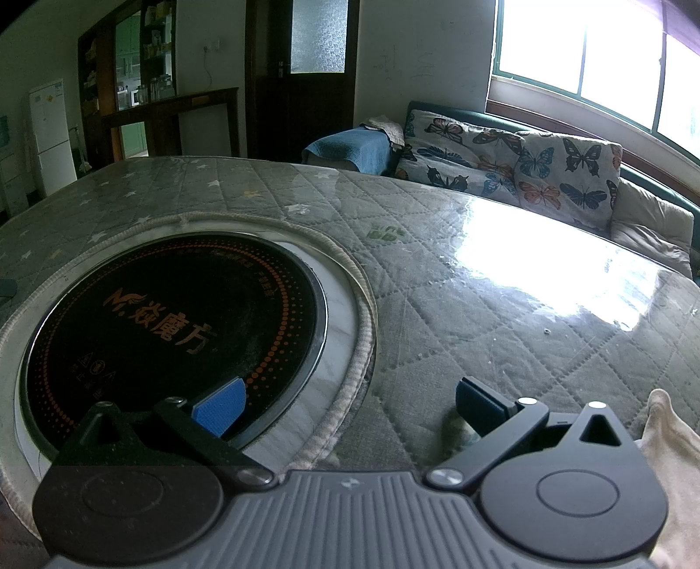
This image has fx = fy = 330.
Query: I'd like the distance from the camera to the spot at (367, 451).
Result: The distance from the camera to the spot at (367, 451) is 5.4 inches.
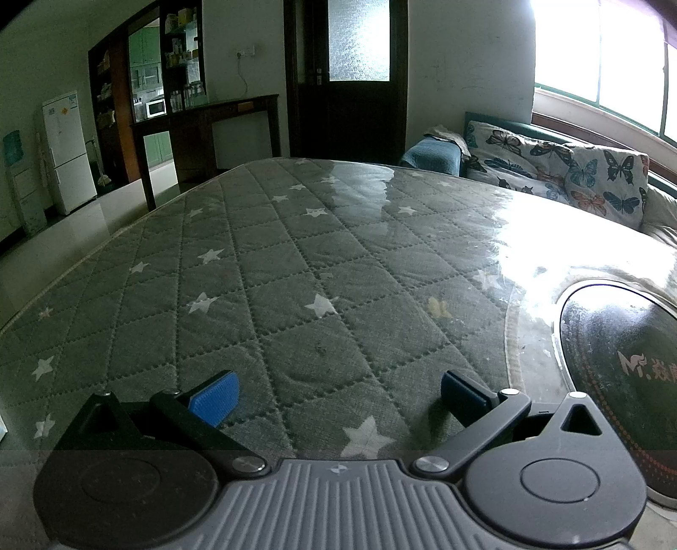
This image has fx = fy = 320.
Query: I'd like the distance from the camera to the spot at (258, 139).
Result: The distance from the camera to the spot at (258, 139) is 88.0 inches.
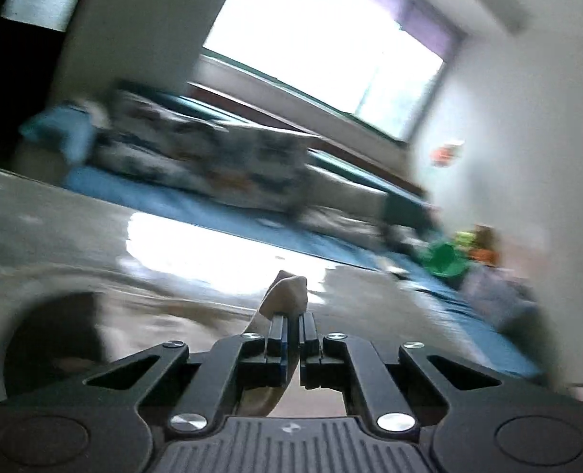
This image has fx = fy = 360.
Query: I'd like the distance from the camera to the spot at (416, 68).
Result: The distance from the camera to the spot at (416, 68) is 116.2 inches.
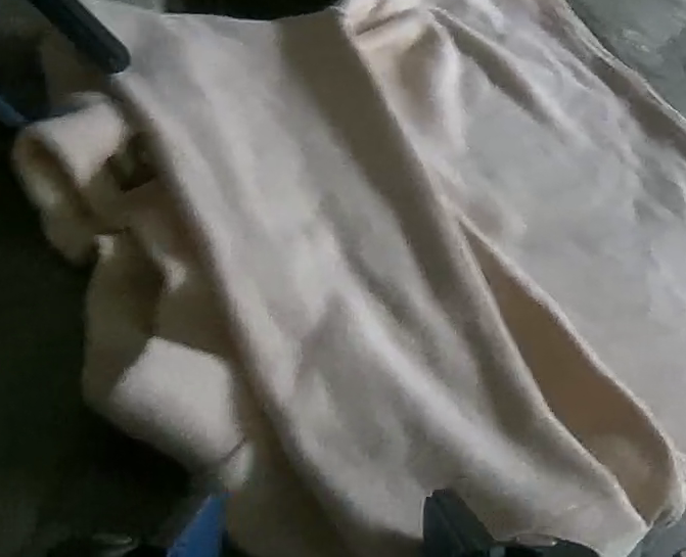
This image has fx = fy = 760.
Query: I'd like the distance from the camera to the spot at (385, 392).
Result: The distance from the camera to the spot at (385, 392) is 7.7 inches.
